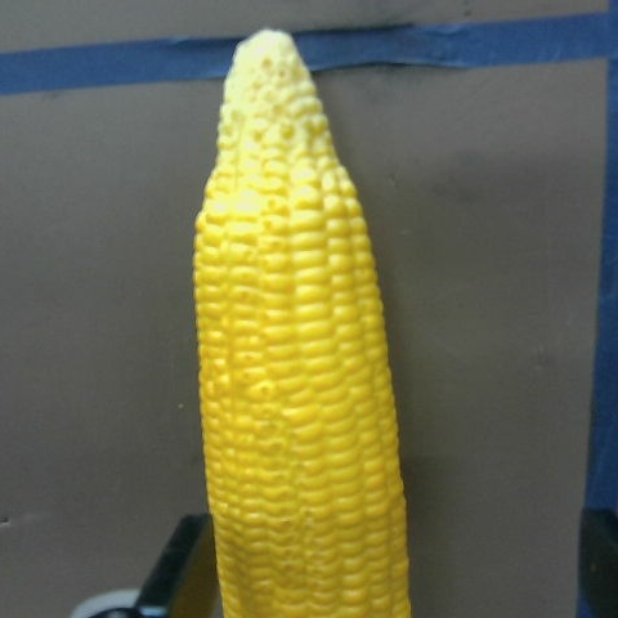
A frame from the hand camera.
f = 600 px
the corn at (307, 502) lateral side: left
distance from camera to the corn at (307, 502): 133mm
